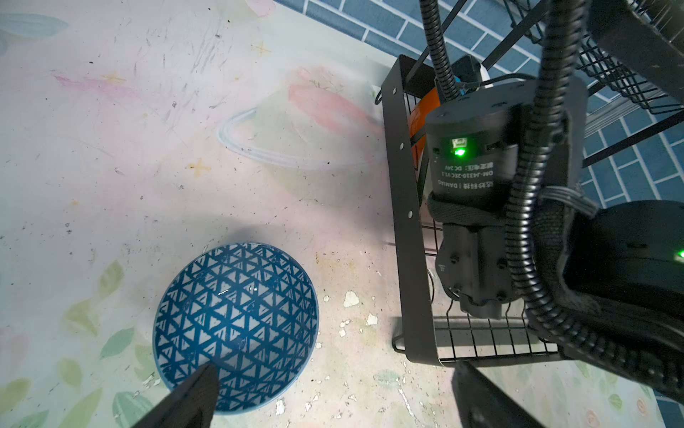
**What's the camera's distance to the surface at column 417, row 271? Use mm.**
about 265 millimetres

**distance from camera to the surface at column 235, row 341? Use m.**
about 0.216 metres

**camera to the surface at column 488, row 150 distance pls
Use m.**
about 0.108 metres

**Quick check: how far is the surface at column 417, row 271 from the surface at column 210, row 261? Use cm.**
about 20.7 centimetres

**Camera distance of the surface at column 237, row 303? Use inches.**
about 9.0 inches

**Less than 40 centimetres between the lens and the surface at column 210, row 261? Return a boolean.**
true

